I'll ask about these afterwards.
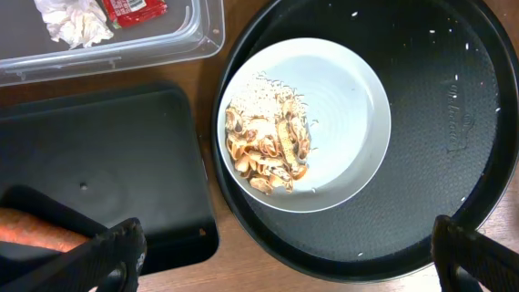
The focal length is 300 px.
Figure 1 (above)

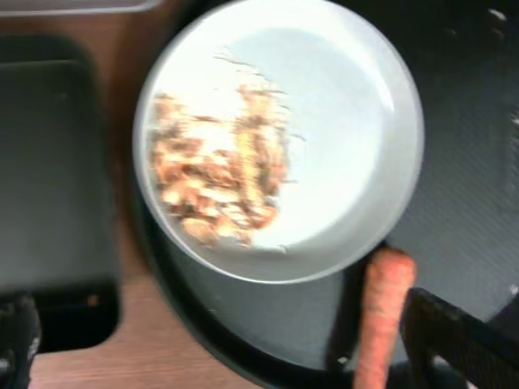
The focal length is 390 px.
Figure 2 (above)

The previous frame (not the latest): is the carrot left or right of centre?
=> left
